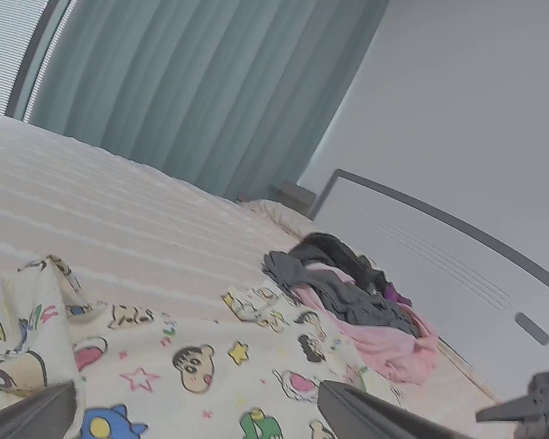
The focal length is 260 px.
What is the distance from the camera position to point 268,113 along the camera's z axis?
1641mm

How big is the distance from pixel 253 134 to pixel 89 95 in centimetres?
95.0

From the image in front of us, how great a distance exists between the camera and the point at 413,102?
1434mm

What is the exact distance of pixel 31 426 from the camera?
0.119 ft

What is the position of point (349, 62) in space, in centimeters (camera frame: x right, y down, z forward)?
(56.8, -108.9, 177.3)

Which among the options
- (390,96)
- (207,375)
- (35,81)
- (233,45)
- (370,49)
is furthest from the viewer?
(370,49)

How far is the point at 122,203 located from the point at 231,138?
118.4 centimetres

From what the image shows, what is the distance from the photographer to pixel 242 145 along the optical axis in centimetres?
160.9

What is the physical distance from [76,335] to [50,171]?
1.467 feet

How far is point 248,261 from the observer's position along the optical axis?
1.828ft

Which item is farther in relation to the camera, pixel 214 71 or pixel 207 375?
pixel 214 71

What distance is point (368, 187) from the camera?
151.3 cm

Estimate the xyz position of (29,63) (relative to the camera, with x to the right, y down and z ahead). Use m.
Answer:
(-1.134, -0.866, 0.866)

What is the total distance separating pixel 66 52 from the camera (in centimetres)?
92.5

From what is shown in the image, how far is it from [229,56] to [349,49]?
0.893m

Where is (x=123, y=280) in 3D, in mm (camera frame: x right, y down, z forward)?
(-160, 64, 246)

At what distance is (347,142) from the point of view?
1730mm

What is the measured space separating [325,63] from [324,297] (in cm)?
171.2

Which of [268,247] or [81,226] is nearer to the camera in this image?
[81,226]

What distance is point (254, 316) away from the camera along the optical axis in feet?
1.030

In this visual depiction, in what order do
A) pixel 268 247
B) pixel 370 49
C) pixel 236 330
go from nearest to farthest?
1. pixel 236 330
2. pixel 268 247
3. pixel 370 49

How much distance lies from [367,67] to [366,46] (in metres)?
0.184
